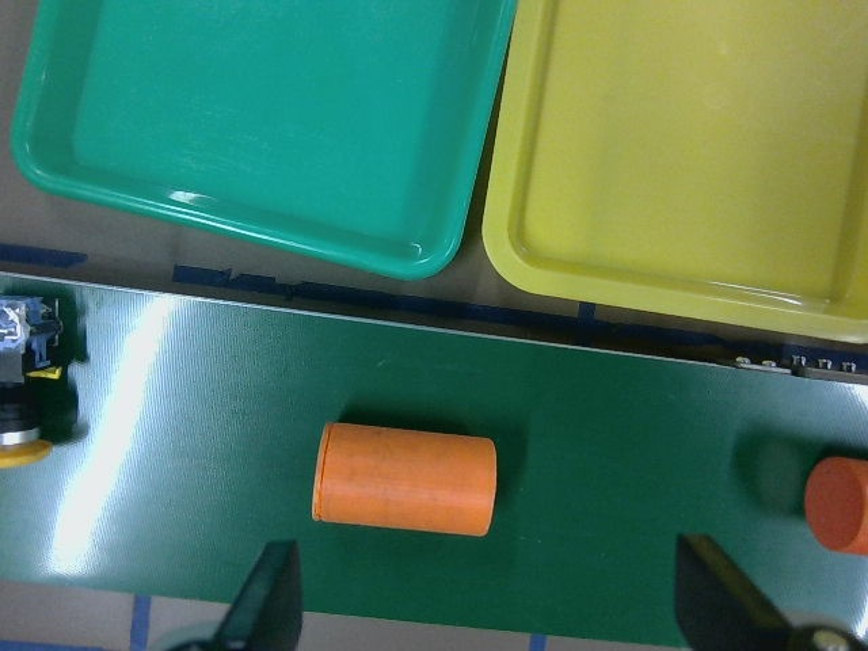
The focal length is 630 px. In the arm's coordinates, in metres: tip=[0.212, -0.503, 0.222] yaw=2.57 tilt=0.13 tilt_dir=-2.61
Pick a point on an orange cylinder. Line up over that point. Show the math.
Orange cylinder: pixel (404, 478)
Where the gripper would land: (447, 454)
Offset right in the picture ~ -0.020 m
Offset up in the picture ~ -0.009 m
Picture right, in the arm's axes = (cos(yaw), sin(yaw)) = (cos(2.57), sin(2.57)) = (-0.841, 0.541)
Picture up, in the arm's axes = (-sin(yaw), cos(yaw)) = (-0.541, -0.841)
Move = offset right * picture right + offset up * picture up = -0.020 * (-0.841, 0.541) + (-0.009) * (-0.541, -0.841) = (0.022, -0.003) m
New position = tip + move = (0.212, -0.503) + (0.022, -0.003) = (0.234, -0.506) m
Length of the move = sqrt(0.022**2 + (-0.003)**2) = 0.022 m
Lined up before moving (within 0.02 m)? 0.022 >= 0.02, so no
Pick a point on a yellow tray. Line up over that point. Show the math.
Yellow tray: pixel (543, 265)
Where the gripper would land: (447, 454)
Offset right in the picture ~ 0.061 m
Offset up in the picture ~ 0.093 m
Picture right, in the arm's axes = (cos(yaw), sin(yaw)) = (cos(2.57), sin(2.57)) = (-0.841, 0.541)
Picture up, in the arm's axes = (-sin(yaw), cos(yaw)) = (-0.541, -0.841)
Move = offset right * picture right + offset up * picture up = 0.061 * (-0.841, 0.541) + 0.093 * (-0.541, -0.841) = (-0.102, -0.045) m
New position = tip + move = (0.212, -0.503) + (-0.102, -0.045) = (0.110, -0.548) m
Length of the move = sqrt((-0.102)**2 + (-0.045)**2) = 0.111 m
Lined up before moving (within 0.02 m)? 0.111 >= 0.02, so no
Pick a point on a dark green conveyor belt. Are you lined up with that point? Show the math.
Dark green conveyor belt: pixel (610, 408)
Where the gripper would land: (447, 454)
Offset right in the picture ~ 0.084 m
Offset up in the picture ~ 0.015 m
Picture right, in the arm's axes = (cos(yaw), sin(yaw)) = (cos(2.57), sin(2.57)) = (-0.841, 0.541)
Picture up, in the arm's axes = (-sin(yaw), cos(yaw)) = (-0.541, -0.841)
Move = offset right * picture right + offset up * picture up = 0.084 * (-0.841, 0.541) + 0.015 * (-0.541, -0.841) = (-0.079, 0.033) m
New position = tip + move = (0.212, -0.503) + (-0.079, 0.033) = (0.133, -0.470) m
Length of the move = sqrt((-0.079)**2 + 0.033**2) = 0.086 m
Lined up (within 0.02 m)? 0.086 >= 0.02, so no
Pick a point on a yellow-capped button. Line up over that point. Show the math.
Yellow-capped button: pixel (27, 393)
Where the gripper would land: (447, 454)
Offset right in the picture ~ -0.195 m
Offset up in the picture ~ 0.030 m
Picture right, in the arm's axes = (cos(yaw), sin(yaw)) = (cos(2.57), sin(2.57)) = (-0.841, 0.541)
Picture up, in the arm's axes = (-sin(yaw), cos(yaw)) = (-0.541, -0.841)
Move = offset right * picture right + offset up * picture up = -0.195 * (-0.841, 0.541) + 0.030 * (-0.541, -0.841) = (0.148, -0.131) m
New position = tip + move = (0.212, -0.503) + (0.148, -0.131) = (0.360, -0.634) m
Length of the move = sqrt(0.148**2 + (-0.131)**2) = 0.198 m
Lined up before moving (within 0.02 m)? 0.198 >= 0.02, so no
